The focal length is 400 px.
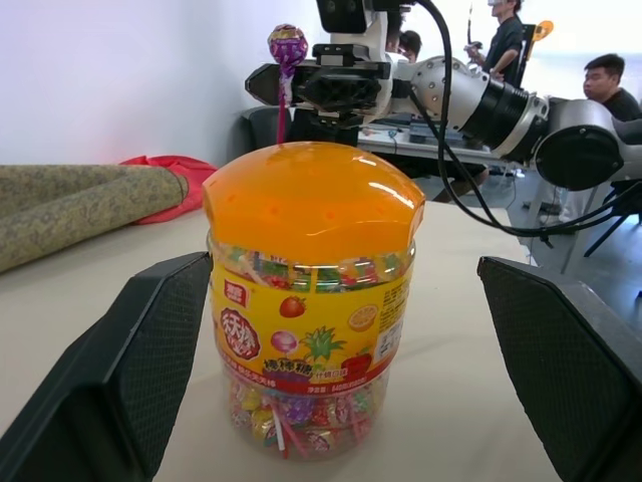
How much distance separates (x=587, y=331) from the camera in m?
0.062

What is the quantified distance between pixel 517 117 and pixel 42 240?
1.830 feet

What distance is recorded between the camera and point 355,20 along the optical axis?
281 millimetres

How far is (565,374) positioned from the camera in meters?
0.067

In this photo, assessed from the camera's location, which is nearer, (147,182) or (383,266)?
(383,266)

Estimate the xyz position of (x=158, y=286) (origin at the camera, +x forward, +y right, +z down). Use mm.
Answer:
(72, -28, 8)

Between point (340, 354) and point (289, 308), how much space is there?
4.2 centimetres

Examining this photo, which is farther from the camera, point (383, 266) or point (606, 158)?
point (606, 158)

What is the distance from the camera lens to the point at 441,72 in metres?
0.339

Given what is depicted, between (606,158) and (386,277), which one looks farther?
(606,158)

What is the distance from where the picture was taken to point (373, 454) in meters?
0.284

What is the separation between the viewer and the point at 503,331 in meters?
0.091

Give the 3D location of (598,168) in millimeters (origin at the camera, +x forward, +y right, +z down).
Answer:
(330, 239, -63)

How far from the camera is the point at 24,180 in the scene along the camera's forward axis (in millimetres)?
583

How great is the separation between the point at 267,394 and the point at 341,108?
0.187m

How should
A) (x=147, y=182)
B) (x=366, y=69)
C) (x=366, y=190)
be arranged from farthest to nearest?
1. (x=147, y=182)
2. (x=366, y=69)
3. (x=366, y=190)

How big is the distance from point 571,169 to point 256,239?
0.970 ft

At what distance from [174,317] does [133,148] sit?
850 millimetres

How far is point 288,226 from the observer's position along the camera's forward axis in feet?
0.624

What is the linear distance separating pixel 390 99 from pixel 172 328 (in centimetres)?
32.9

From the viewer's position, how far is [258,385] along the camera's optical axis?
0.773ft

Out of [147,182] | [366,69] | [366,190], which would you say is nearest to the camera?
[366,190]

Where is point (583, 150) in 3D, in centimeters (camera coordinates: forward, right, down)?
(32.7, 22.3, -7.8)
